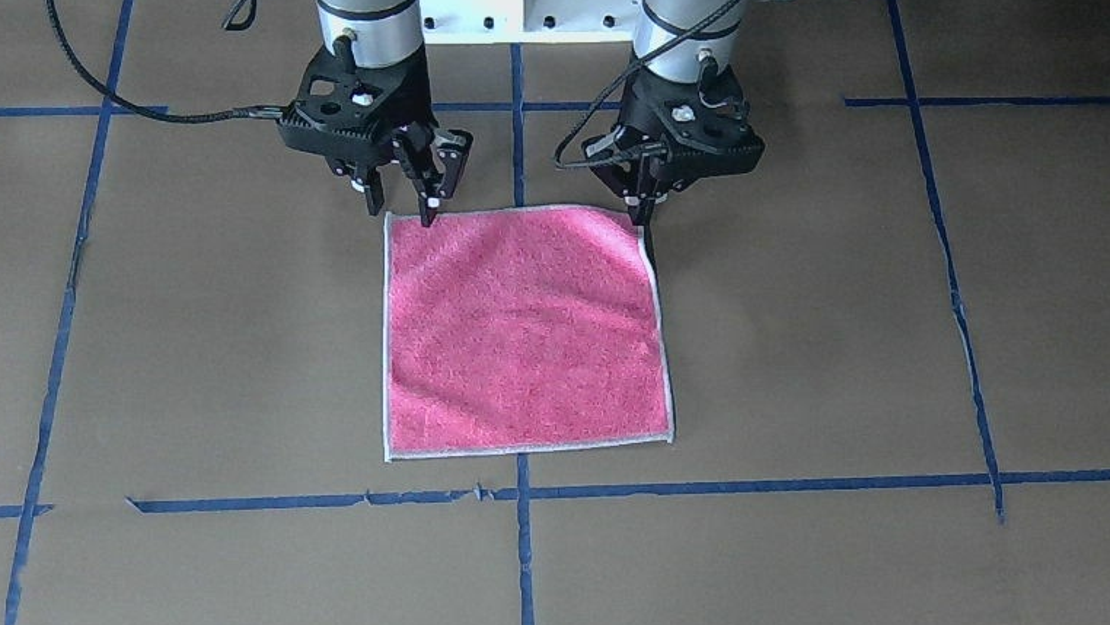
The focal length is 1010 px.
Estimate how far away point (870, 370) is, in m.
0.892
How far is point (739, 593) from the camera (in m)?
0.808
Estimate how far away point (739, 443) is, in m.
0.860
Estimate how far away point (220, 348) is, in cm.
87.5
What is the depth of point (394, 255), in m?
0.919
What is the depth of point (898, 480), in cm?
84.9
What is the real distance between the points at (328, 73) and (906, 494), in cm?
57.5
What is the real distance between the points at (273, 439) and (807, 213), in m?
0.531
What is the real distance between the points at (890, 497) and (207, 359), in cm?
59.8
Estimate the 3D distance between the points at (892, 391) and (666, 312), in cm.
21.0
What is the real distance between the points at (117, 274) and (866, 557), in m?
0.697
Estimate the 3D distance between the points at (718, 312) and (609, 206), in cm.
14.3
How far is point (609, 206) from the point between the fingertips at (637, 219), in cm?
3.3
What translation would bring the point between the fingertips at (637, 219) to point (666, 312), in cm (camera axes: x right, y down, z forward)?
2.5, 8.7, -1.8
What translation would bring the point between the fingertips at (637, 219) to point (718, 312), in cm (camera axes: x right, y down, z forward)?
7.4, 8.6, -0.8
